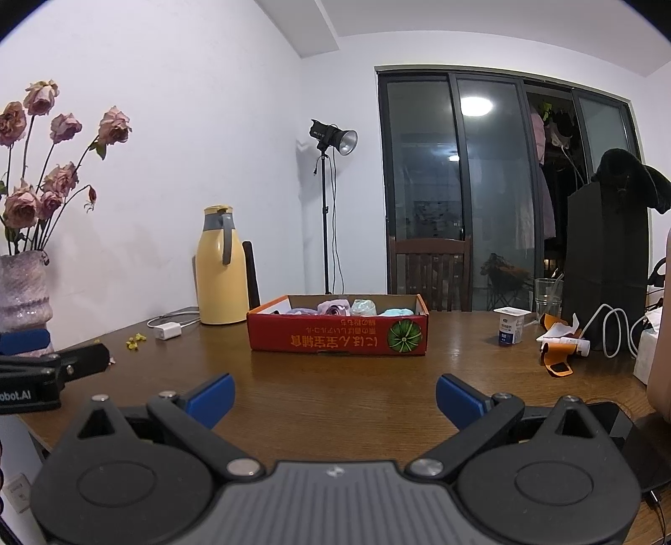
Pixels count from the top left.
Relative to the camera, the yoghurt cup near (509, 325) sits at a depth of 0.5 m.
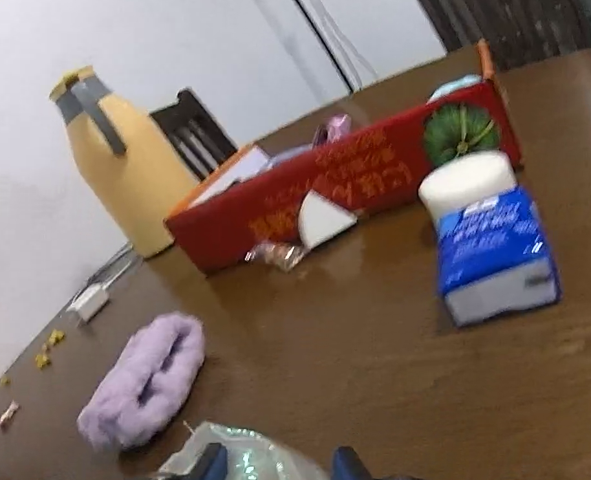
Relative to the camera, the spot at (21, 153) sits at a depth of 0.9 m.
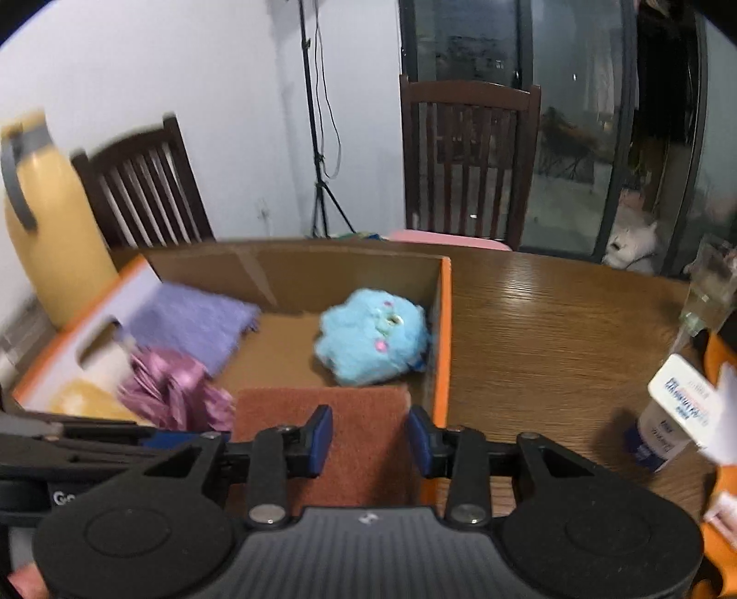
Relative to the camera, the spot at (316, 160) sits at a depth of 1.5 m.
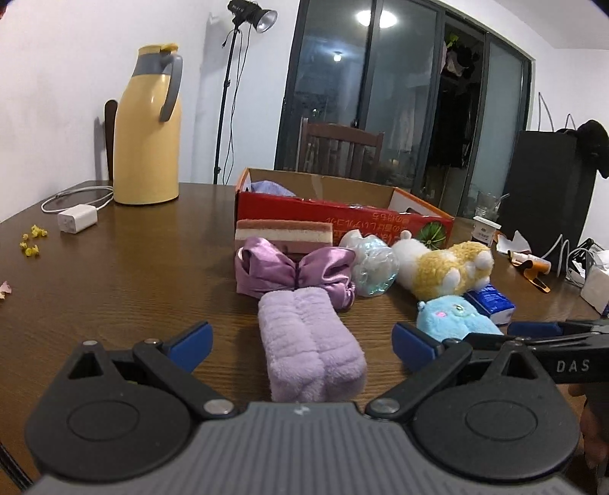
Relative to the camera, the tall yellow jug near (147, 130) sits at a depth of 0.4 m.
